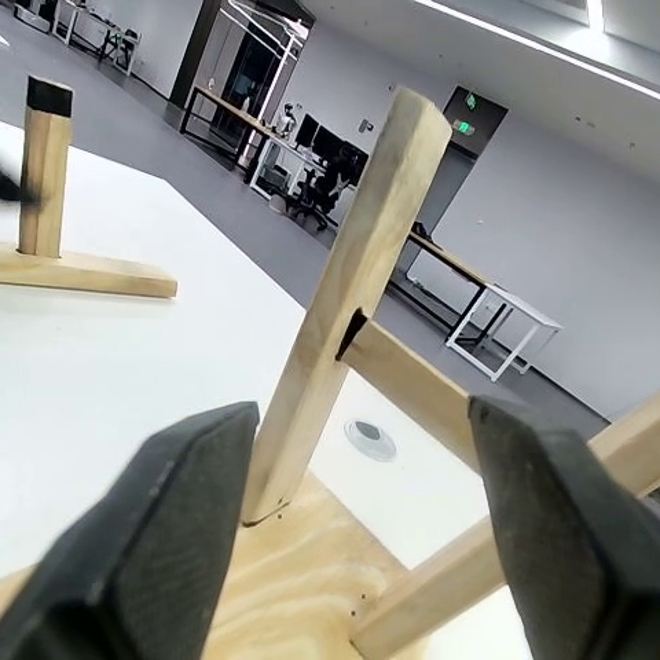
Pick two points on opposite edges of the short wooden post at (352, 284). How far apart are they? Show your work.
Actual size ≈ 20.5 cm
Endpoints: (255, 521), (428, 102)
Apparent size = √((428 − 255)² + (521 − 102)²) = 453 px
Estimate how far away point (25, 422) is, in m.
0.216
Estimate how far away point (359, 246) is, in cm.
16.1
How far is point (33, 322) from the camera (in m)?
0.275
